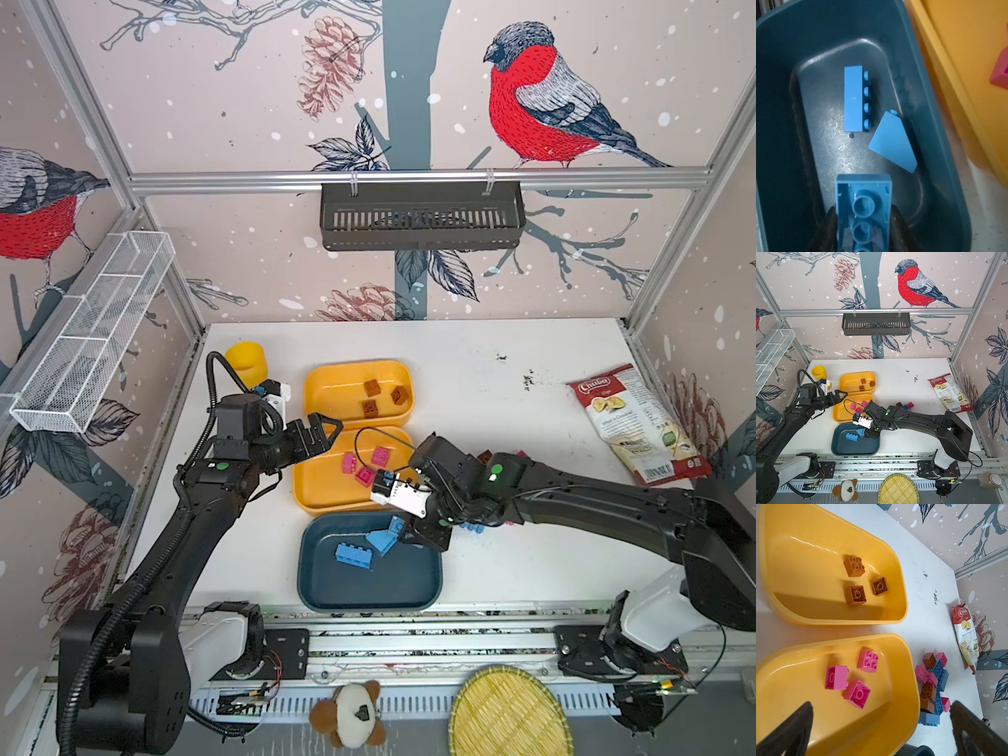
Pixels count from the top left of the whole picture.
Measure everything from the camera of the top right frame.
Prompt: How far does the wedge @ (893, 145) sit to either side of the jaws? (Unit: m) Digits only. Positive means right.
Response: 0.028

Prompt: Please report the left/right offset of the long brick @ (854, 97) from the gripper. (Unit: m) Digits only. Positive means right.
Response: -0.010

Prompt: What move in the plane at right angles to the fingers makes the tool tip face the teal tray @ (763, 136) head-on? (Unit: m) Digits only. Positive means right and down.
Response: [-0.101, -0.016]

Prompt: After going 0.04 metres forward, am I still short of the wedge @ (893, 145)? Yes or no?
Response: Yes

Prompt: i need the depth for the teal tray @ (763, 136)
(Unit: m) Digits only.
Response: 0.148

